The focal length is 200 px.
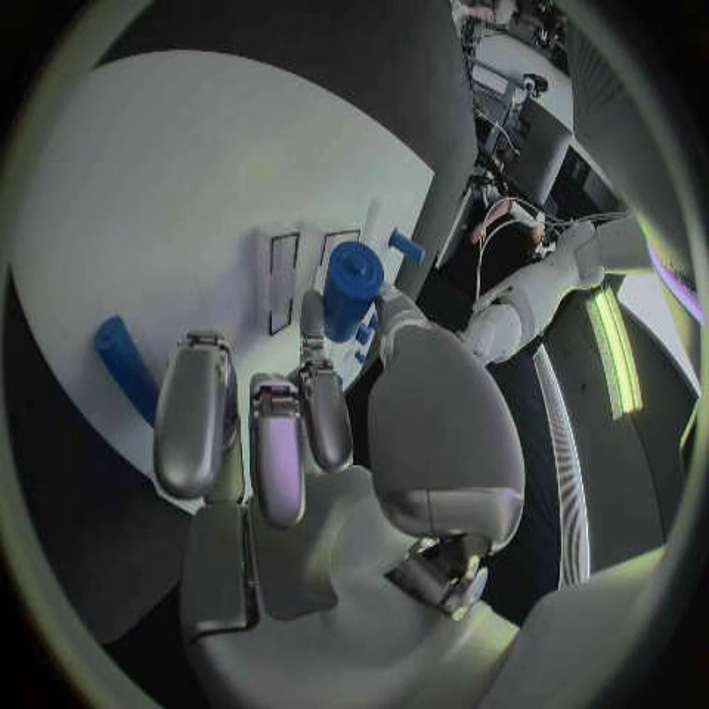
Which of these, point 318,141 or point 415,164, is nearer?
point 318,141

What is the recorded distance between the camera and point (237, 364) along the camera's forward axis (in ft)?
0.417

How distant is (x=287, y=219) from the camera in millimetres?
102

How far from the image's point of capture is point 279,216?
0.318ft

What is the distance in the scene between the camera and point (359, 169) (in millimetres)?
124

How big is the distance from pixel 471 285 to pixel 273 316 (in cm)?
253.2

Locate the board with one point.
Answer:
(176, 194)

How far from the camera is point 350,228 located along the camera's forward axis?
154 millimetres

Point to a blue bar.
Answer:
[126, 365]

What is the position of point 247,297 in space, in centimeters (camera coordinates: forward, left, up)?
(10.8, 6.1, 2.7)

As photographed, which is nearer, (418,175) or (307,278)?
(307,278)

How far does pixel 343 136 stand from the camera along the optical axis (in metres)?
0.096

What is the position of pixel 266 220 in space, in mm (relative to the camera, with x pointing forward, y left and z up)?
(92, 44, 57)

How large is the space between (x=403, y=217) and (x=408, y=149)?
78mm

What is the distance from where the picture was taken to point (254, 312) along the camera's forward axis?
11.9 cm

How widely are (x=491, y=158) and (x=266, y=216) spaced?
89.0 cm

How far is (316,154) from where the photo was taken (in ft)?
0.299

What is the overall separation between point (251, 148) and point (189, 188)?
3.1 cm

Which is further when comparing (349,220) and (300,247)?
(349,220)
